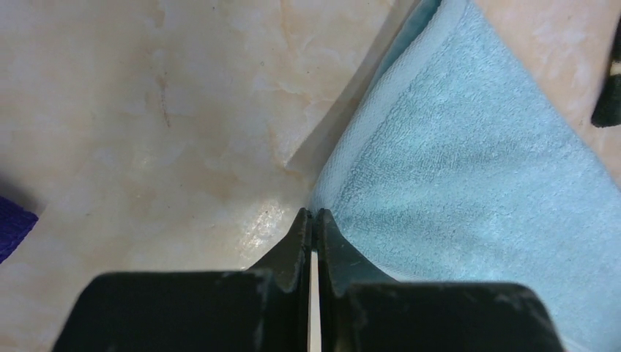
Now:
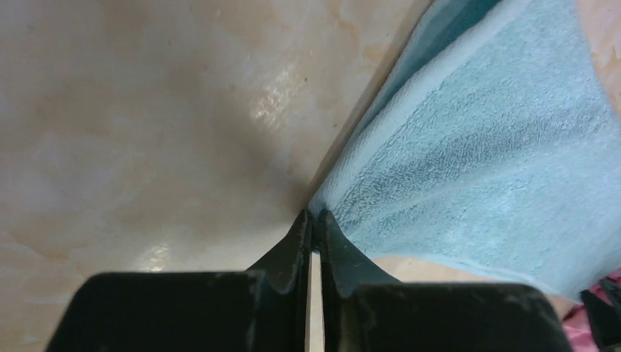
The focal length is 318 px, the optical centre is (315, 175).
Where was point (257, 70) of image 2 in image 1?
[231, 212]
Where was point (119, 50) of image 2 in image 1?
[140, 217]
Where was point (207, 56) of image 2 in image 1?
[195, 210]
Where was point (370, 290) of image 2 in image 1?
on the gripper
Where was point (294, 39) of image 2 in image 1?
[254, 189]
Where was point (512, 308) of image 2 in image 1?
on the gripper
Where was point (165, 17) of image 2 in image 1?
[167, 193]
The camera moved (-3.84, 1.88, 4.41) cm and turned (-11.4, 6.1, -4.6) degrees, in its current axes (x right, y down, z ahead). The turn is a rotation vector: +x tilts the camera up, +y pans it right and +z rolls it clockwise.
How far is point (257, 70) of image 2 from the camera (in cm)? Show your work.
In image 1: (231, 212)
Lens distortion: small
With the camera's turn undone = (231, 212) rotated by (11.4, -6.1, 4.6) degrees = (193, 140)
Shift in y = 140 - 70 = 70 px
Pixels from centre = 140 - 175 = -35 px
Depth = (focal length * move down - pixels from centre * move ahead) / shift = (318 * 1.88 - (-35) * 4.41) / 70 = (597.84 - (-154.35)) / 70 = 752.19 / 70 = 10.7 cm
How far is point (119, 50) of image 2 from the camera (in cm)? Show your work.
In image 1: (140, 217)
Lens distortion: small
With the camera's turn undone = (140, 217) rotated by (11.4, -6.1, 4.6) degrees = (93, 138)
Shift in y = 138 - 50 = 88 px
Pixels from centre = 138 - 175 = -37 px
Depth = (focal length * move down - pixels from centre * move ahead) / shift = (318 * 1.88 - (-37) * 4.41) / 88 = (597.84 - (-163.17)) / 88 = 761.01 / 88 = 8.6 cm
